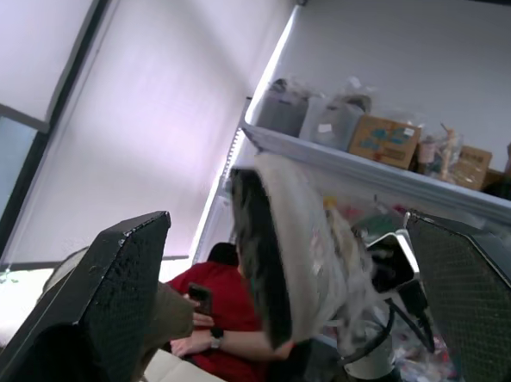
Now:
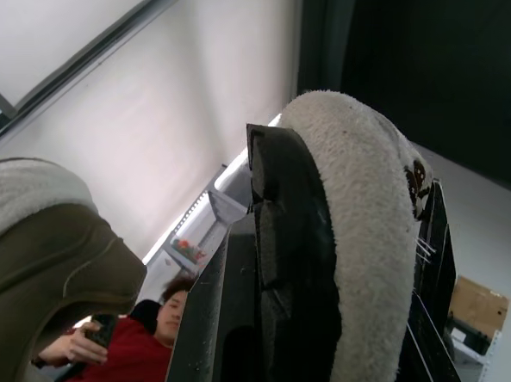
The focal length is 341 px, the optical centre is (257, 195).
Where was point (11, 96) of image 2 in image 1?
[39, 114]
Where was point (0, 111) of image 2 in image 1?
[36, 130]
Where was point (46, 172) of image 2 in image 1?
hidden
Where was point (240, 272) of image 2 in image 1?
on the gripper
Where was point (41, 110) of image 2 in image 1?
[67, 115]
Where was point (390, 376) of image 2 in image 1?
on the gripper
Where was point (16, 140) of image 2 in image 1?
[59, 149]
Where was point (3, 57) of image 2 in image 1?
[16, 82]
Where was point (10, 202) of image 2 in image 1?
hidden
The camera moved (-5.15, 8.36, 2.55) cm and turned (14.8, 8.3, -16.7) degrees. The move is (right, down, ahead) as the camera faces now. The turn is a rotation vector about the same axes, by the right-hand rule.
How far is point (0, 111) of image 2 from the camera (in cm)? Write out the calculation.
Match in image 1: (36, 130)
Lens distortion: too large to triangulate
Depth by eye ≈ 93.8 cm
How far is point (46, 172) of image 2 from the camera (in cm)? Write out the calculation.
Match in image 1: hidden, so can't triangulate
Depth by eye ≈ 19.9 cm
